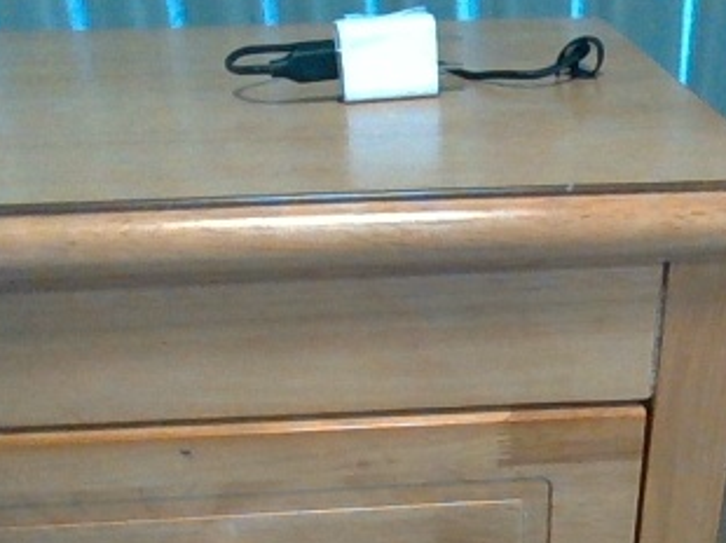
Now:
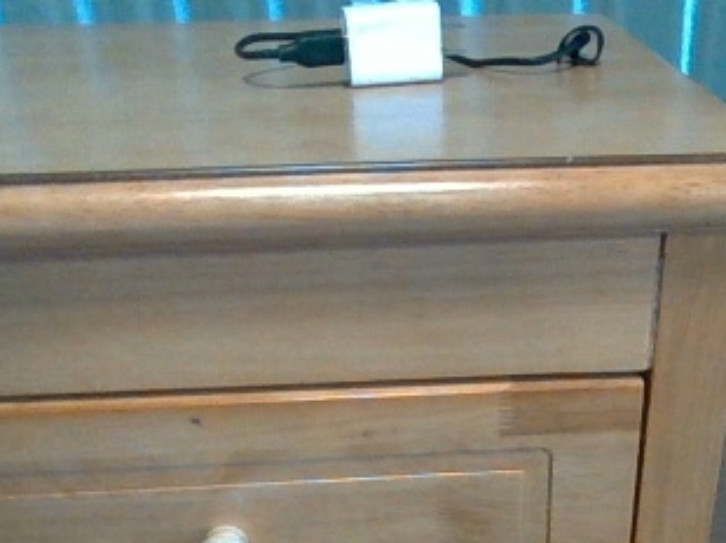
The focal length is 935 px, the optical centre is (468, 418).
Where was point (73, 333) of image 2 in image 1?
[59, 365]
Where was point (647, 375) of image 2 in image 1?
[649, 404]
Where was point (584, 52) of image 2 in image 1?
[583, 64]
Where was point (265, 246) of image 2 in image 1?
[256, 278]
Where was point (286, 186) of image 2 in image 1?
[278, 216]
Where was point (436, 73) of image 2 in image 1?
[432, 88]
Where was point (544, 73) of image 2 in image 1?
[542, 86]
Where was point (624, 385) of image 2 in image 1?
[625, 413]
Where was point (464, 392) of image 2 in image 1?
[462, 422]
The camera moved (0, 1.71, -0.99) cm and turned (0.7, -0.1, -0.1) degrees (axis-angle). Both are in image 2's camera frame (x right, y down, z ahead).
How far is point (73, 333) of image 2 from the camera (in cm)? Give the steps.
Same point in image 1: (59, 365)
Lens distortion: small
Corrected for the turn = (59, 365) rotated by (-0.7, 0.1, 0.1) degrees = (61, 376)
Disparity in y = 376 - 333 = 43 px
Pixels from centre = 376 - 418 = -42 px
Depth = (focal length * move down - pixels from centre * move ahead) / disparity = (935 * 1.71 - (-42) * (-0.99)) / 43 = (1598.85 - 41.58) / 43 = 1557.27 / 43 = 36.2 cm
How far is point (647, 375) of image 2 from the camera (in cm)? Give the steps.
Same point in image 1: (649, 404)
Lens distortion: small
Corrected for the turn = (649, 404) rotated by (-0.7, 0.1, 0.1) degrees = (651, 416)
Disparity in y = 416 - 375 = 41 px
Pixels from centre = 416 - 418 = -2 px
Depth = (focal length * move down - pixels from centre * move ahead) / disparity = (935 * 1.71 - (-2) * (-0.99)) / 41 = (1598.85 - 1.98) / 41 = 1596.87 / 41 = 38.9 cm
